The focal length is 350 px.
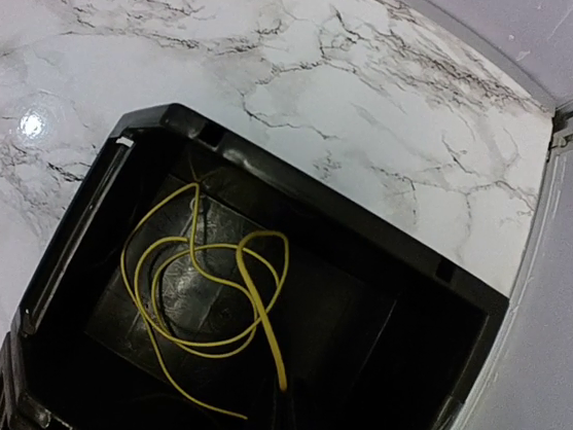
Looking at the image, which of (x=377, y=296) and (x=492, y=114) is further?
(x=492, y=114)

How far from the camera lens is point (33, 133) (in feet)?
0.566

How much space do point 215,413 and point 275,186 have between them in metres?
0.128

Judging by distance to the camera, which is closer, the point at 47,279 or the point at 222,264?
the point at 47,279

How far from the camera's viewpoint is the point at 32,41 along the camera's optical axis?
0.590 feet

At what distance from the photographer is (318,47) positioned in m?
0.205

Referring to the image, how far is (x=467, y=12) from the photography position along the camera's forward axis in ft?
0.750

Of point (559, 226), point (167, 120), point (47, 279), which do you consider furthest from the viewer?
point (559, 226)

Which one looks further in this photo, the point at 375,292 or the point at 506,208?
the point at 506,208

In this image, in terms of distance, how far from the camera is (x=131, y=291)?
0.167 meters

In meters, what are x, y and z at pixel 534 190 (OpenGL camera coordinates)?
(0.181, 0.017, -0.215)

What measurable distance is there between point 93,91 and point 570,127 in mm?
382

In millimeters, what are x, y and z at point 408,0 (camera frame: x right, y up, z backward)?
(94, 162, -225)

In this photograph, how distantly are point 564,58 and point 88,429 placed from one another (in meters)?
0.375

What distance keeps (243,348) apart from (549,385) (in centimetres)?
20.9

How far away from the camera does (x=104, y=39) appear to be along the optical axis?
187 millimetres

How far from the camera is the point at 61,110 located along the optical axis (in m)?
0.177

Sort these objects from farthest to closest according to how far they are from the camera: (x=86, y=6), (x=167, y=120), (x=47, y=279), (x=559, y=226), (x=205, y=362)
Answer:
1. (x=559, y=226)
2. (x=86, y=6)
3. (x=205, y=362)
4. (x=47, y=279)
5. (x=167, y=120)

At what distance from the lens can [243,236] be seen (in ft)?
0.587

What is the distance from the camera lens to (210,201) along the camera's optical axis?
179 millimetres

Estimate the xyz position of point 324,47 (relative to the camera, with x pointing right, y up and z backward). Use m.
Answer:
(0.024, 0.105, -0.206)

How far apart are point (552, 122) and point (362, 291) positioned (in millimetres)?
258

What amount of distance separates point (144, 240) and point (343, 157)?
0.117 metres
